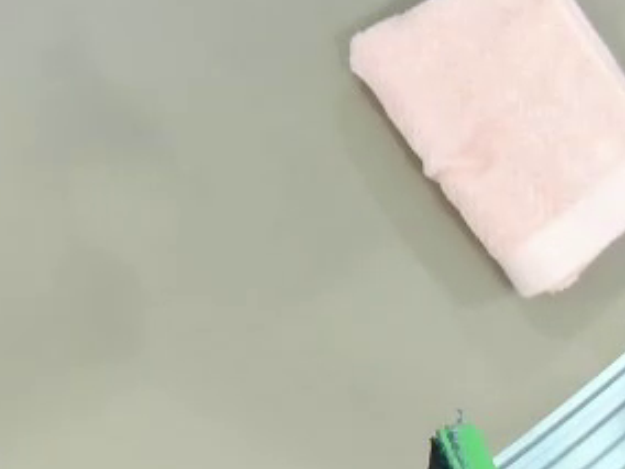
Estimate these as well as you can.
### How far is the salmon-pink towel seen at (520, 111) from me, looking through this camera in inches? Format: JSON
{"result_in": 24.7}

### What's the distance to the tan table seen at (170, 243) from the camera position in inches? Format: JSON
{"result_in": 24.9}

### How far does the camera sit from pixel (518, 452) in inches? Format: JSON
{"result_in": 31.2}

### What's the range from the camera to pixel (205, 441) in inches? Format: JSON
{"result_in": 24.1}

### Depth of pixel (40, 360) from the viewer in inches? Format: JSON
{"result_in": 23.8}

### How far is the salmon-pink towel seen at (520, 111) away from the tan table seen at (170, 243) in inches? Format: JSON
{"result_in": 11.9}

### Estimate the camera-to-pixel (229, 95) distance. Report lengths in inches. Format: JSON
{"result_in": 26.0}

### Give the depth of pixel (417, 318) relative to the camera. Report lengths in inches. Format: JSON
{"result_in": 25.7}

